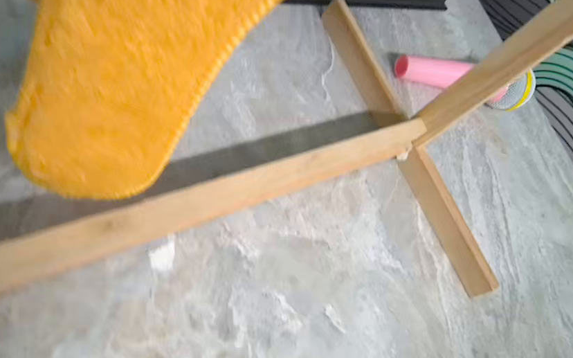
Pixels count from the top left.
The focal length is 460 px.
[request] Could you check if the spot at pixel (402, 167) is closer to the camera than 7in?
[reply] Nope
[request] For this image, is the spot at pixel (104, 336) less than 15in away from the camera?
[reply] Yep
[request] What's the z-distance of the spot at pixel (117, 236) from the camera?
[reply] 8.6in
